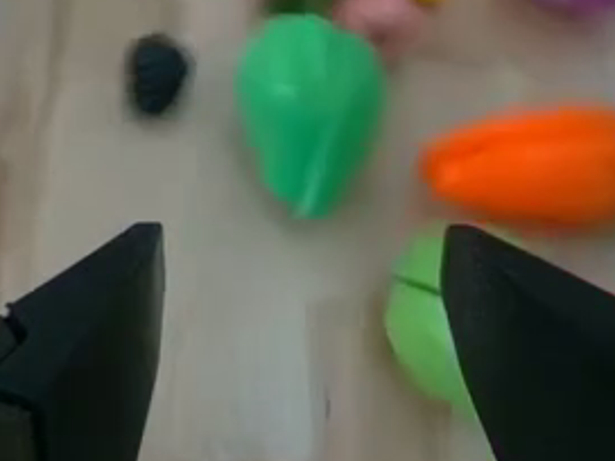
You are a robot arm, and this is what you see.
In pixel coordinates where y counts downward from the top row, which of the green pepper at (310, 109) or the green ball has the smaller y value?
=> the green pepper
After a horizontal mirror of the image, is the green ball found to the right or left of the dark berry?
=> left
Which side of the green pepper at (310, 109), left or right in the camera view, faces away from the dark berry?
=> right
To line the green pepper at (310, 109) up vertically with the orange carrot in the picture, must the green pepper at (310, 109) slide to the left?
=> no
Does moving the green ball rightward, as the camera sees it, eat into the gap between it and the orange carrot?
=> yes
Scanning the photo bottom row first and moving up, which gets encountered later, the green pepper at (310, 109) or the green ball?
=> the green pepper
